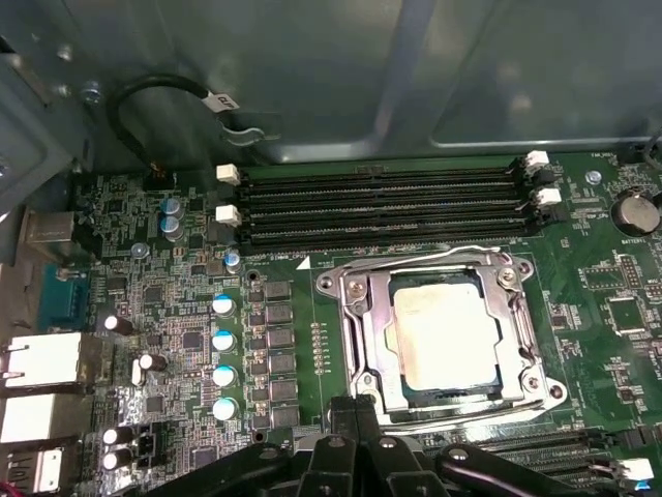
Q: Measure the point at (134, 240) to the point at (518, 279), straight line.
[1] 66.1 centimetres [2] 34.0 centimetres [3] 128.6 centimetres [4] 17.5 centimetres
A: 4
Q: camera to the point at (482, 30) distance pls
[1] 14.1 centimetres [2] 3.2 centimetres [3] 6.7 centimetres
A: 1
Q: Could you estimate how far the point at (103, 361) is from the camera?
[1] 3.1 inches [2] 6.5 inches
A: 2
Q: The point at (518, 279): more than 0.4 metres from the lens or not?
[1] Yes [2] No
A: 2
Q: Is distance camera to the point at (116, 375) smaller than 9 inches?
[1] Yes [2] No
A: 1
